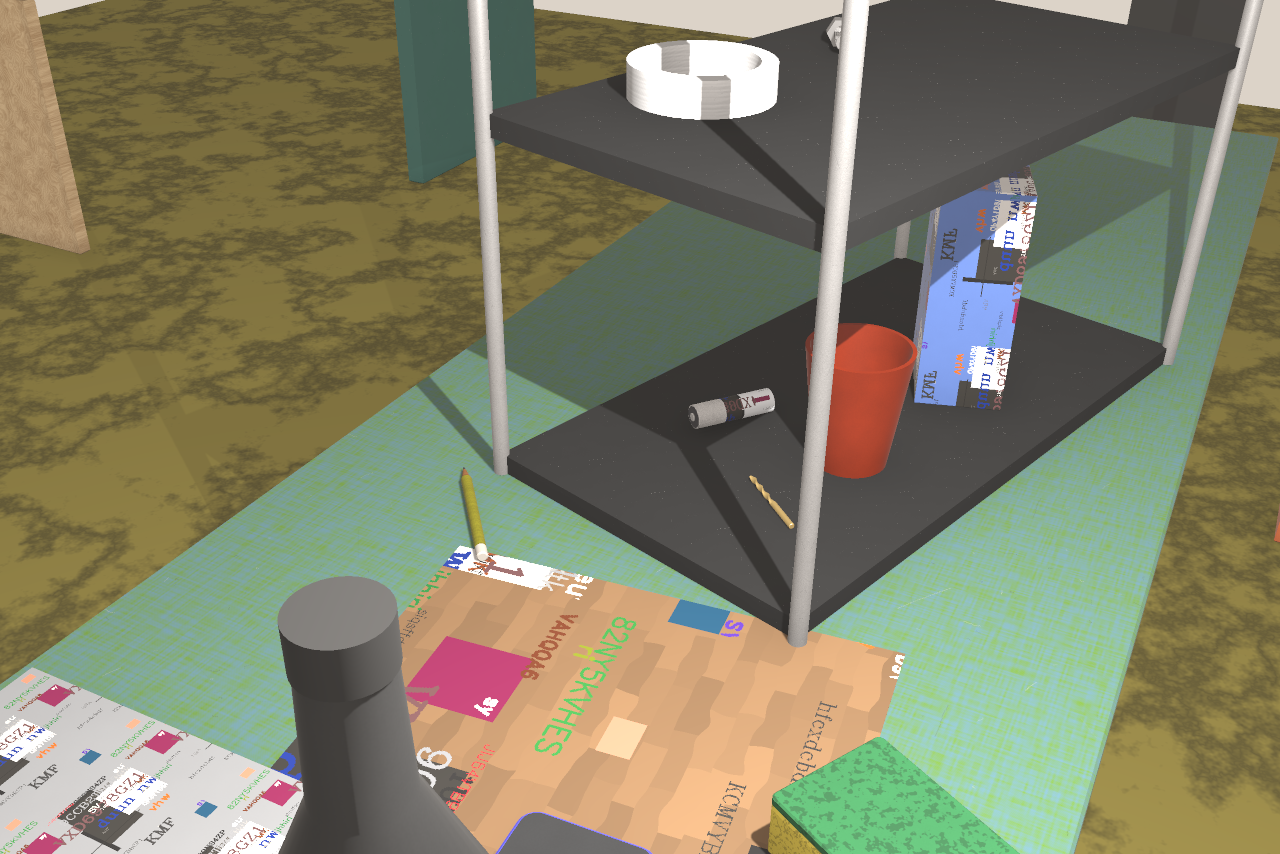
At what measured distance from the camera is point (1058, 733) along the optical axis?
719mm

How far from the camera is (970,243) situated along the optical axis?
934 millimetres

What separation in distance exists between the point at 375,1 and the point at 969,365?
17.360 ft

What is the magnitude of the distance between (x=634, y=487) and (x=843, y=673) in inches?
8.40

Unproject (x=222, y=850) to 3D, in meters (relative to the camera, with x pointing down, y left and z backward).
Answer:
(0.204, 0.201, -0.624)

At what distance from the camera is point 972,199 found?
3.009ft

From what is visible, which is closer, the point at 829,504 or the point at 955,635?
the point at 955,635

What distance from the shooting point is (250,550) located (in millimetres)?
858

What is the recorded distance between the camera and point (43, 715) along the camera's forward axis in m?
0.702

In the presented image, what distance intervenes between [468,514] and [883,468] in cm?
29.5

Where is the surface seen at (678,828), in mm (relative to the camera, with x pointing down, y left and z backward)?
(204, -20, -657)

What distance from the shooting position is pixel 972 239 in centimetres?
93.2

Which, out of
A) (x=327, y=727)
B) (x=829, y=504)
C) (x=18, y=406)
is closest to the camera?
(x=327, y=727)

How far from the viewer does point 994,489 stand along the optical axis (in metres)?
0.925

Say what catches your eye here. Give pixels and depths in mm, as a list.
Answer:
- pen (474, 517): 879 mm

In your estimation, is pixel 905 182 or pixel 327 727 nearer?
pixel 327 727

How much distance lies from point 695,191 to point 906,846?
352mm

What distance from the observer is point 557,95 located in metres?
0.841
